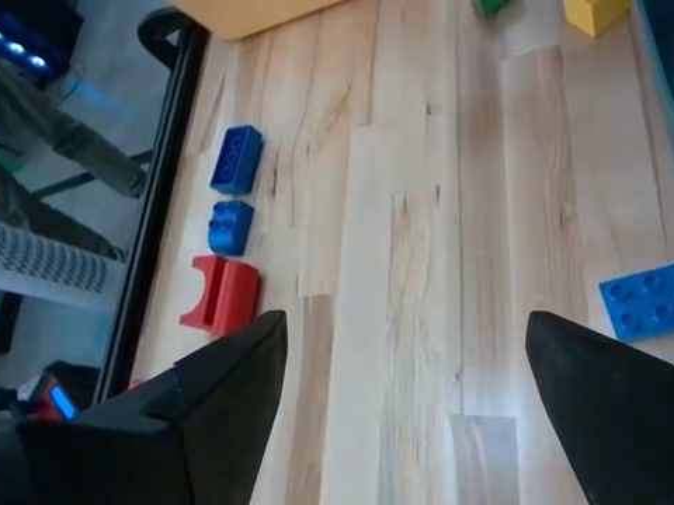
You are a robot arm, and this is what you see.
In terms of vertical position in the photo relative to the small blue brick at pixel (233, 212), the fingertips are further down.
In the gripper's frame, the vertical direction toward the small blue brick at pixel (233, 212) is down.
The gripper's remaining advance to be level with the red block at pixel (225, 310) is 23.3 cm.
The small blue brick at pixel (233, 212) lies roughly 33.6 cm from the fingertips.
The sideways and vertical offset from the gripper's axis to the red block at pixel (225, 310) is 12.6 cm left and 11.1 cm down.
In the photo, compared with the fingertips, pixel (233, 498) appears lower.
